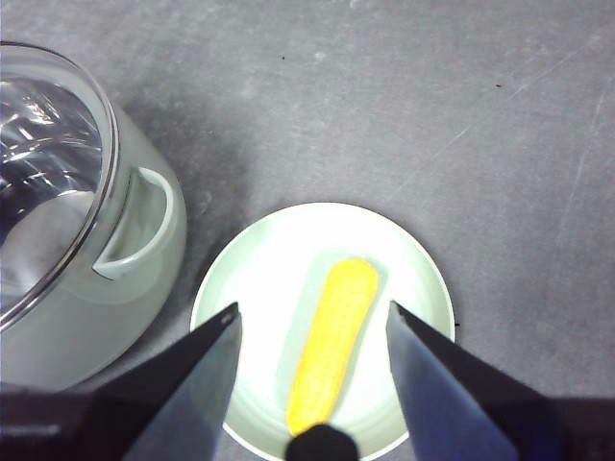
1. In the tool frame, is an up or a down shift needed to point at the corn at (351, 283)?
down
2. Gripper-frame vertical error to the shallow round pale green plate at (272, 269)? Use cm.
9.3 cm down
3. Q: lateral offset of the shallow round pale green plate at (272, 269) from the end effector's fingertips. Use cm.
3.6 cm left
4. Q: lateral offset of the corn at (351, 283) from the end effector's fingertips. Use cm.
2.7 cm right
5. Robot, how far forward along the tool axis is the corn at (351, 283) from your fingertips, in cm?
17.1 cm
